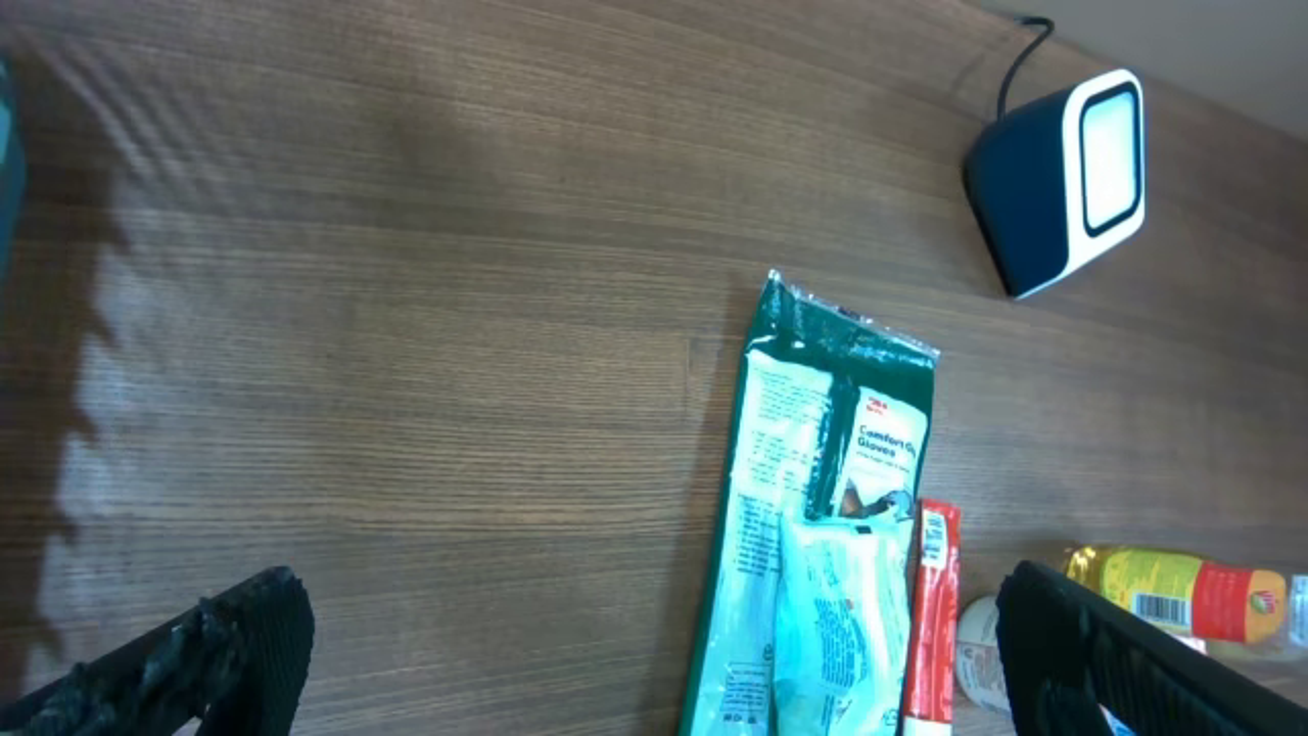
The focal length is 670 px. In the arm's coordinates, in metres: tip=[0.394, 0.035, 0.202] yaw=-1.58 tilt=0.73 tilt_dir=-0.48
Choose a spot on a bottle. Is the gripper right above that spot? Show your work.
Bottle: pixel (1223, 604)
Going straight down, the gripper lands at: (463, 526)
Error right in the image: about 0.400 m
Error up in the image: about -0.041 m
Image right, in the arm's axes = (cos(yaw), sin(yaw)) = (cos(-1.58), sin(-1.58)) = (-0.009, -1.000)
Image up, in the arm's axes = (-sin(yaw), cos(yaw)) = (1.000, -0.009)
Move = error right * image right + error up * image up = 0.400 * (-0.009, -1.000) + (-0.041) * (1.000, -0.009) = (-0.045, -0.400) m
Goal = tip + move = (0.394, 0.035) + (-0.045, -0.400) = (0.349, -0.365) m
Distance to move = sqrt((-0.045)^2 + (-0.400)^2) = 0.403 m
Lined up (within 0.02 m)? 0.403 >= 0.02, so no
